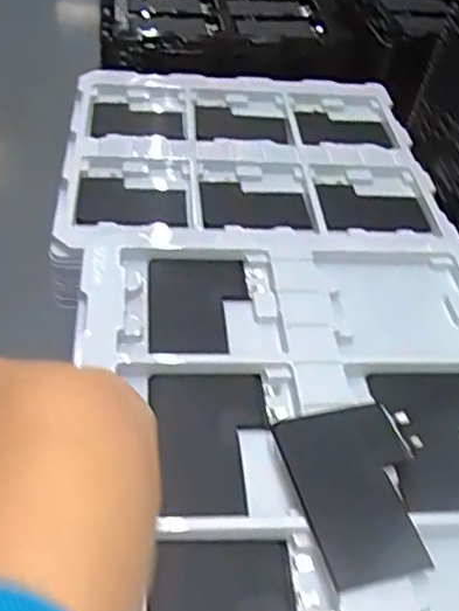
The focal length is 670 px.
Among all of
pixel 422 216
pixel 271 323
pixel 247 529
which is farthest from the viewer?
pixel 422 216

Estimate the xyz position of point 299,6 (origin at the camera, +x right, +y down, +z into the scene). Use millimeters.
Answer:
(84, -359, 804)

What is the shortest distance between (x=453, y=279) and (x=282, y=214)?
0.151 meters

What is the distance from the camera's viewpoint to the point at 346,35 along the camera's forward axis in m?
0.753

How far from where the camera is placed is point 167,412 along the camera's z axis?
0.361 m

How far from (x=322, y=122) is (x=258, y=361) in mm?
367

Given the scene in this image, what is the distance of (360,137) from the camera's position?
649 millimetres

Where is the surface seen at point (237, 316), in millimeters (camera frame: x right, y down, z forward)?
(5, 6, 418)

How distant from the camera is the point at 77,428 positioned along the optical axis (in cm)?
24.7

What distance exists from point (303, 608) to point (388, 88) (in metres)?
0.560

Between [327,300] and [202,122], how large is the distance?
0.287 metres

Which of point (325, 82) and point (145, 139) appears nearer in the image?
point (145, 139)

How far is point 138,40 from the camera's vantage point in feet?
2.276

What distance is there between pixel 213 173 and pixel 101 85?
0.169 meters

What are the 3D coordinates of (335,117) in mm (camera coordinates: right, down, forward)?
(107, -191, 681)

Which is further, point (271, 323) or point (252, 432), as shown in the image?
point (271, 323)

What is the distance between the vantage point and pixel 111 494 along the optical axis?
0.859 ft

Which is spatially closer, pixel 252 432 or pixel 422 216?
pixel 252 432

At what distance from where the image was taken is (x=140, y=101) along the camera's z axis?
657mm

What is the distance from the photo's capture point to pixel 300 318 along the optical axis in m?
0.406

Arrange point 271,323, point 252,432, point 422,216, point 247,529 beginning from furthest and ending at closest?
point 422,216, point 271,323, point 252,432, point 247,529

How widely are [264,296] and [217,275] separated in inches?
1.45

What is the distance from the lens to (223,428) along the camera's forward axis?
1.166ft
